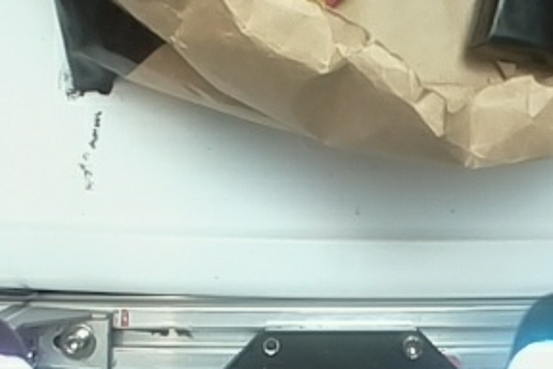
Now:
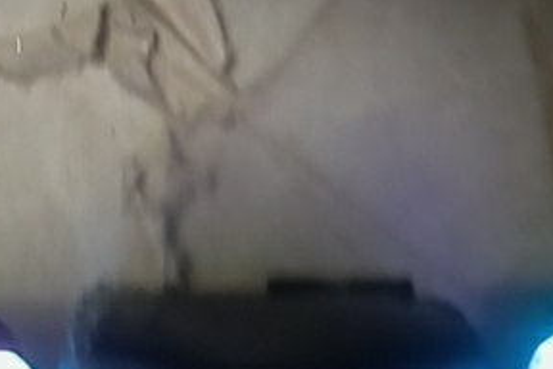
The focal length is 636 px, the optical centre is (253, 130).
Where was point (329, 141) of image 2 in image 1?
out of view
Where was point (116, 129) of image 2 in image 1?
out of view
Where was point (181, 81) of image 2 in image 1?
out of view
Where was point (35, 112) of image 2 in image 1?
out of view
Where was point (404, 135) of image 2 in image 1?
out of view
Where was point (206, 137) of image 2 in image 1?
out of view
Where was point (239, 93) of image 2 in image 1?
out of view
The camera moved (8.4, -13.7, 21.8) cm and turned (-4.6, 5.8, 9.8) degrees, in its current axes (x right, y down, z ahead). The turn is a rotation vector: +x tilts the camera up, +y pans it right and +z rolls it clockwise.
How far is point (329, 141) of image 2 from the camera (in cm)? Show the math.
In image 1: out of view, so can't triangulate
Depth ≈ 8.3 cm
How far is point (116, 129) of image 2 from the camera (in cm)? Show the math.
In image 1: out of view, so can't triangulate
Depth ≈ 8.2 cm
